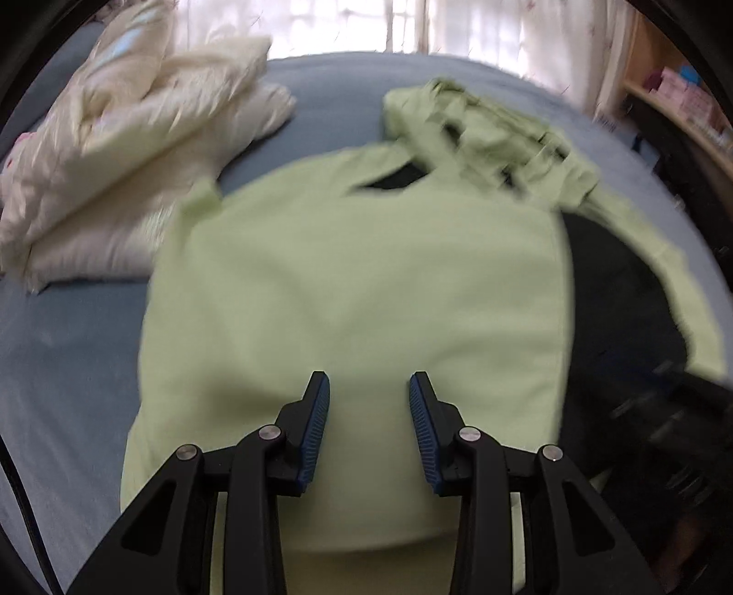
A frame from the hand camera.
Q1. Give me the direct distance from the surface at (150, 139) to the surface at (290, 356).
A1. 6.8 in

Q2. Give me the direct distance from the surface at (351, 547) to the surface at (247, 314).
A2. 4.4 in

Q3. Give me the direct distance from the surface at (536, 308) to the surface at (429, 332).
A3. 2.6 in

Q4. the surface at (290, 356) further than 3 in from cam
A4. yep

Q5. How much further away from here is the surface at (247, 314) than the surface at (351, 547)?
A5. 1.7 in

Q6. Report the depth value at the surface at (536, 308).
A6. 5.3 in

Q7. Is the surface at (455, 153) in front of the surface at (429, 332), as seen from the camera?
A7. nope

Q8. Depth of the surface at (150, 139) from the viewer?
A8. 4.7 in

